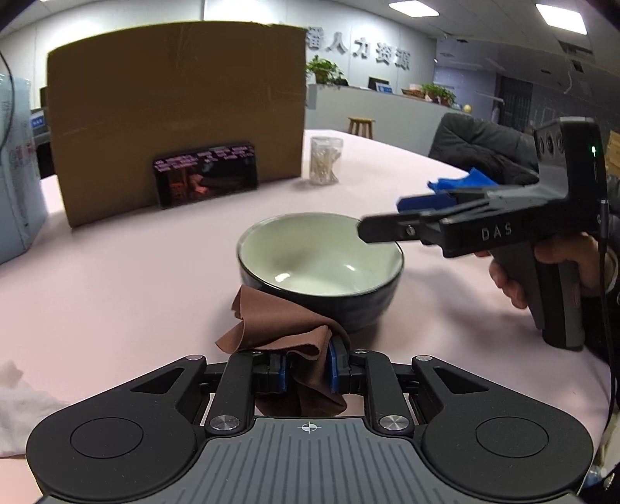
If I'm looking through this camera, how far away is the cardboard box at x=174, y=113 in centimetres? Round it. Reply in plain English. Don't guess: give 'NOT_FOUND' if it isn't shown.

I'd estimate 33 cm.

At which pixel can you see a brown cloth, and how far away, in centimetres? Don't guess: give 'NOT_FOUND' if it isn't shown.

x=279, y=330, 11 cm

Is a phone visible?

Yes.

